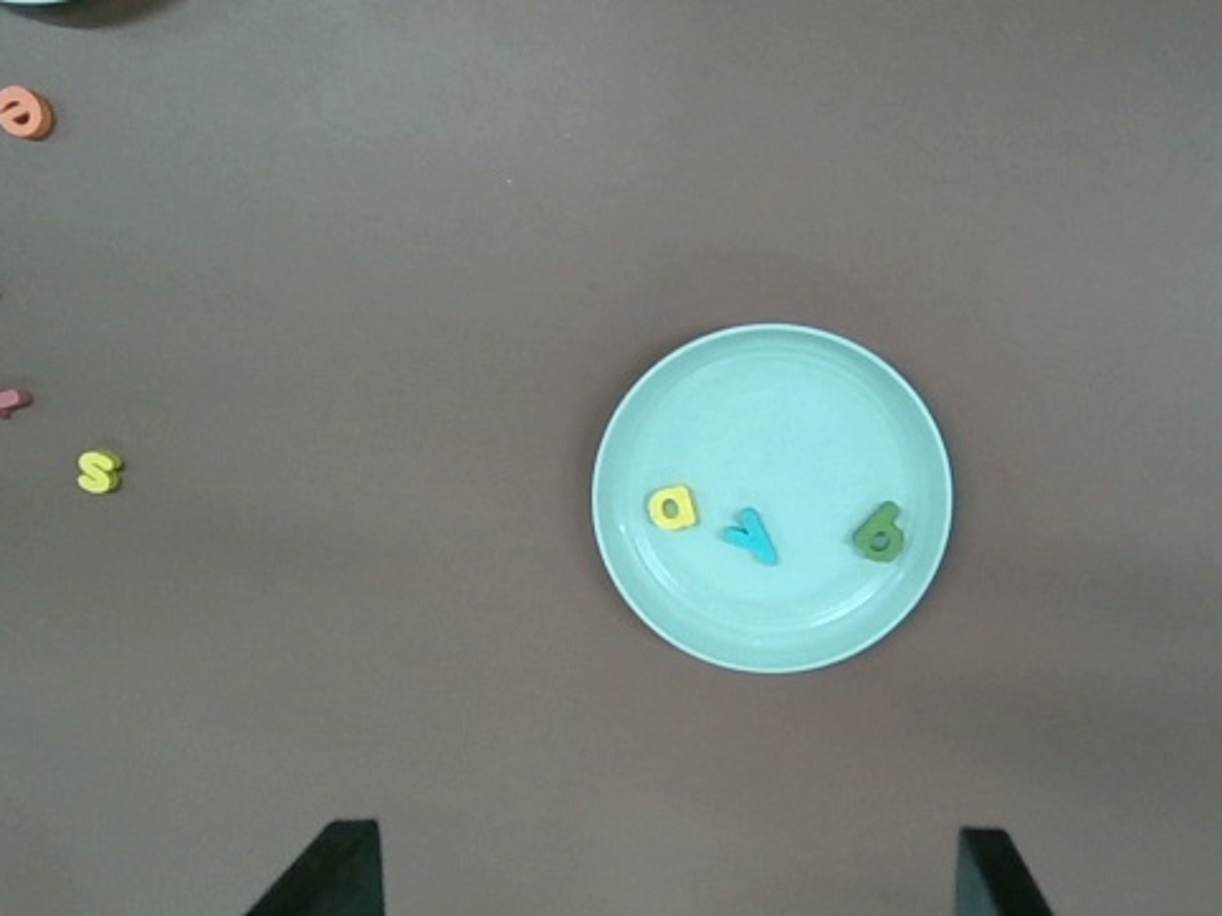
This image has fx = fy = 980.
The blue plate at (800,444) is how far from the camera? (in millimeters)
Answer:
Approximately 552 millimeters
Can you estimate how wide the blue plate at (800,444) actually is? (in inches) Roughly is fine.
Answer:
Approximately 8 inches
